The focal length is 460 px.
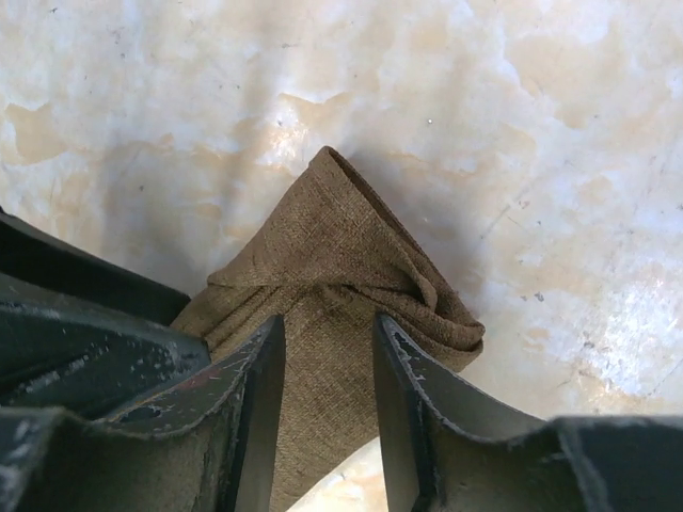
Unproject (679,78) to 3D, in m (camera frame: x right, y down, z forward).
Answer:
(0.099, -0.052, 0.134)

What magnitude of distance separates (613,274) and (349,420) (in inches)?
4.05

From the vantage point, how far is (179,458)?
0.05 metres

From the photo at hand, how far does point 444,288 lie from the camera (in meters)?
0.15

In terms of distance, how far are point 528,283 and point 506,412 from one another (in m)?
0.09

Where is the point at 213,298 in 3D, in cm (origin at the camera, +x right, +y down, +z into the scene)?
(-5.1, 1.7, 18.4)

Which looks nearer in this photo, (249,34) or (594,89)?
(594,89)

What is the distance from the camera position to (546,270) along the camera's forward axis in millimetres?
154

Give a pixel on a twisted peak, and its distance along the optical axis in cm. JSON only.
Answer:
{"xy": [336, 235], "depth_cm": 15.5}

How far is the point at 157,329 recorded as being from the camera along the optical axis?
0.519 ft

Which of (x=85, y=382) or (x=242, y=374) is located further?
(x=85, y=382)

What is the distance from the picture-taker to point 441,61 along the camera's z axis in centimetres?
15.6

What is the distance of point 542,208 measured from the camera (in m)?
0.15

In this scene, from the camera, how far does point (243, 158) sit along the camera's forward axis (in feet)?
0.61

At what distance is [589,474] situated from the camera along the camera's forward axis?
0.102 ft

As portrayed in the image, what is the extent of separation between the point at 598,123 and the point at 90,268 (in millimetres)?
185

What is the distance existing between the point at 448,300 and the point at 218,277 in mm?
89

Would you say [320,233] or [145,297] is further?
[145,297]
